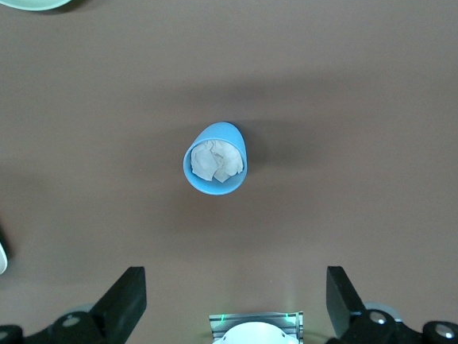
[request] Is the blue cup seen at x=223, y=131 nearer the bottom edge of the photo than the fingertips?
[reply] No.
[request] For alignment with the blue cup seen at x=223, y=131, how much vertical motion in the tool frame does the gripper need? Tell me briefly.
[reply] Estimate: 7.4 cm up.
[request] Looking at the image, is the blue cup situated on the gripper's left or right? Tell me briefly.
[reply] My answer: left.
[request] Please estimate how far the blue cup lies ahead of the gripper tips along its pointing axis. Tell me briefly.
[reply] 24.5 cm ahead.
